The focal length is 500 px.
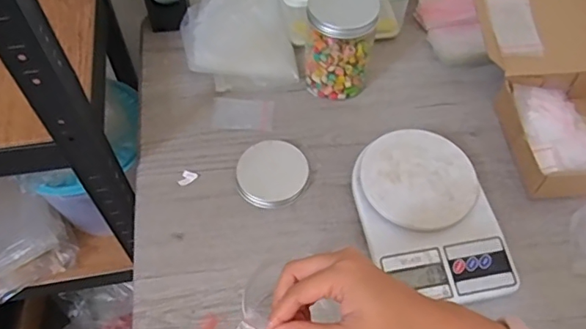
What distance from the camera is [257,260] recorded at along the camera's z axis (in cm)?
56.3

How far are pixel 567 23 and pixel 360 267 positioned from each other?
606 millimetres

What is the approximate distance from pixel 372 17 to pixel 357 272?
1.263 feet

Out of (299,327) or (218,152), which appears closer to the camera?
(299,327)

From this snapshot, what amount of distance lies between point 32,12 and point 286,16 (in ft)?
1.36

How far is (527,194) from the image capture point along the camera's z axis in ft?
2.00

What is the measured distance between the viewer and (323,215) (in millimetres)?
601

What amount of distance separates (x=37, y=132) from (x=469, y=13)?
0.59 meters

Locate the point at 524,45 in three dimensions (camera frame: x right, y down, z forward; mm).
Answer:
(312, -160, 670)

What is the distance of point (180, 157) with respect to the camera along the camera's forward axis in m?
0.64

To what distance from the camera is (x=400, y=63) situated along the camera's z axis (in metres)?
0.76

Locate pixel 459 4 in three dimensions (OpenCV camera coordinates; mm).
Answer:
(251, -241, 750)

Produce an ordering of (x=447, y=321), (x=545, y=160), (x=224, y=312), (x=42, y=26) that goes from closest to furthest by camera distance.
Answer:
1. (x=447, y=321)
2. (x=42, y=26)
3. (x=224, y=312)
4. (x=545, y=160)

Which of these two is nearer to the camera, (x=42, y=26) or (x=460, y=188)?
(x=42, y=26)

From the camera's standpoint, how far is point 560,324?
52.7 cm

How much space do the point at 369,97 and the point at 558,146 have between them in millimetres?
253

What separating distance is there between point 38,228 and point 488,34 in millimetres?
748

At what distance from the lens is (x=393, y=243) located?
1.831 feet

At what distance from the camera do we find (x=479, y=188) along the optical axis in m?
0.59

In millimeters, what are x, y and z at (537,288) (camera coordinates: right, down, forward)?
(273, 138, 558)

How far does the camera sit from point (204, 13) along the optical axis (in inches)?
29.24

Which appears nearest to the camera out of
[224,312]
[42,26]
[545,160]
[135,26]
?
[42,26]

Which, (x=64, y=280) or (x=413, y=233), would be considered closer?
(x=413, y=233)
